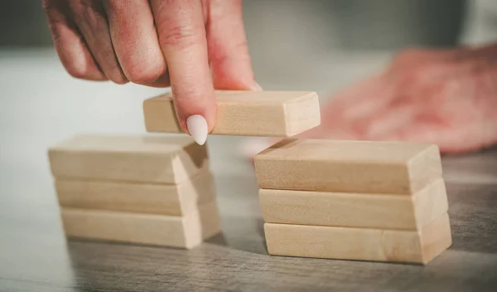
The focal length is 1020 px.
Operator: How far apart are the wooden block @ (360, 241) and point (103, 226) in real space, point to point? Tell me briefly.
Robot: The distance is about 13.4 cm.
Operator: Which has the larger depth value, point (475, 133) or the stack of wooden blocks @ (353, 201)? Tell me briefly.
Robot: That would be point (475, 133).
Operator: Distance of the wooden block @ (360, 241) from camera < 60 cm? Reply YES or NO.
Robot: YES.
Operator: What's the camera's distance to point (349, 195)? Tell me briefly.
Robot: That's 41.1 cm.
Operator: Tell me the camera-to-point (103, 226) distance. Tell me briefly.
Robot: I'd estimate 48.5 cm.
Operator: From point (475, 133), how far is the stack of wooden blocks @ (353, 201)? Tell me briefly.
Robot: About 18.9 cm, straight-line.
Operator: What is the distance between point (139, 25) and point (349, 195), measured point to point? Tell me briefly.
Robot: The distance is about 12.1 cm.
